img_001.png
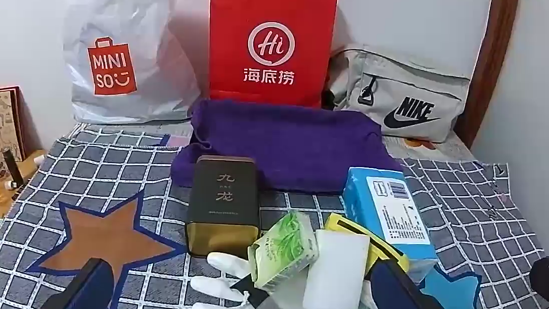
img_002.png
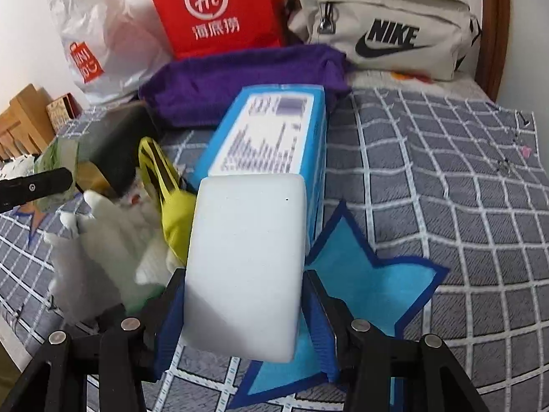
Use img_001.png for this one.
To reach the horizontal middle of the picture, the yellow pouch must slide left.
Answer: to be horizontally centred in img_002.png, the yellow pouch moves right.
